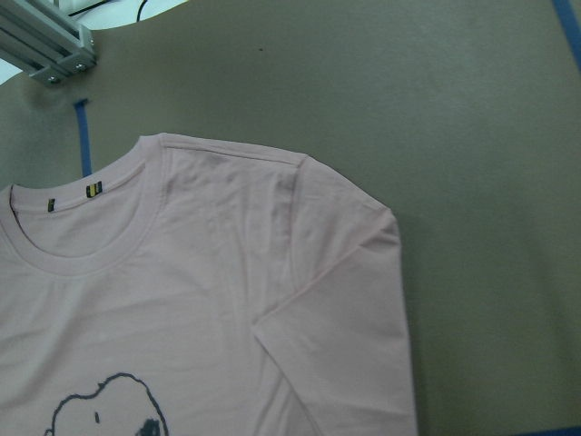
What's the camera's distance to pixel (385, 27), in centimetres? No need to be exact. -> The depth is 32 cm.
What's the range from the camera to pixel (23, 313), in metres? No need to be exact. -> It's about 0.38 m away.
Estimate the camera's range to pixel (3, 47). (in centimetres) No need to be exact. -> Around 35 cm.
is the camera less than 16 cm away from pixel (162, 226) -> nope
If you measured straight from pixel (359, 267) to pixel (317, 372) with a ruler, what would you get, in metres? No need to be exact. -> ~0.08 m
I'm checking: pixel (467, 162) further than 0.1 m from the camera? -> yep
